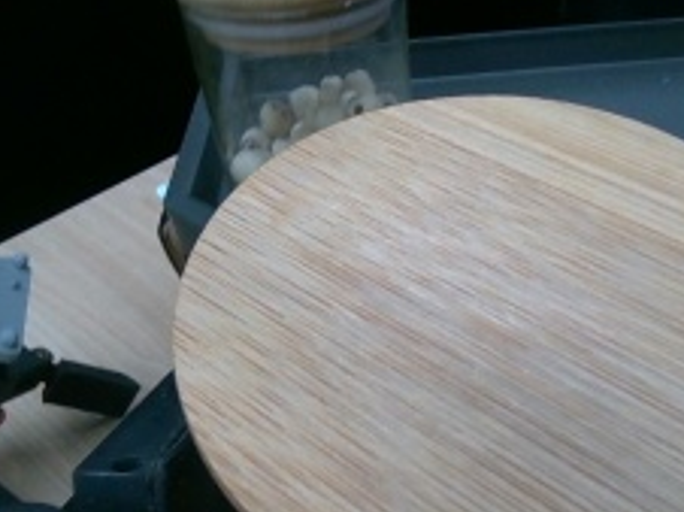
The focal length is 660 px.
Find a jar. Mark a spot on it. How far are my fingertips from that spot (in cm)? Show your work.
Where the fingertips would meet: pixel (462, 383), depth ~ 11.2 cm
Jar: pixel (298, 43), depth ~ 17.1 cm
Forward = object depth - fingertip depth = 17.1 - 11.2 = 5.9 cm
Right of the fingertips ~ -3.8 cm
Down from the fingertips ~ -8.5 cm
Straight-line distance = sqrt(forward**2 + right**2 + down**2) = sqrt(5.9**2 + (-3.8)**2 + (-8.5)**2) = 11.0 cm
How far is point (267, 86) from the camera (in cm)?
18.0
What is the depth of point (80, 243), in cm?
44.5
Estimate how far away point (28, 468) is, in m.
0.316
